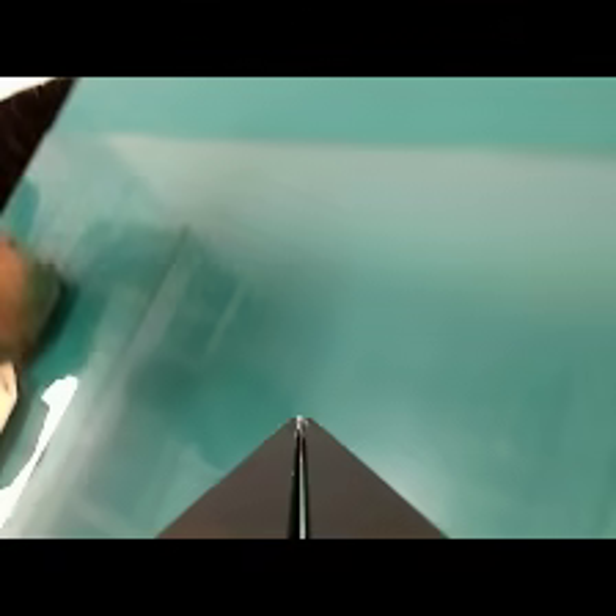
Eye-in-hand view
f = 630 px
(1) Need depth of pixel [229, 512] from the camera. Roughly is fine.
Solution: ~4 inches
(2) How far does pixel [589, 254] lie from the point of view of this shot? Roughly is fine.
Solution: ~20 inches
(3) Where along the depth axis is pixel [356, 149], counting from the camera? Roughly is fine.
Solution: ~27 inches
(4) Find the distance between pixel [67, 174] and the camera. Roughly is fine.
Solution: ~36 inches
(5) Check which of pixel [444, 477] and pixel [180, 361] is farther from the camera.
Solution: pixel [180, 361]
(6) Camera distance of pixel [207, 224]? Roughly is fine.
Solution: ~29 inches
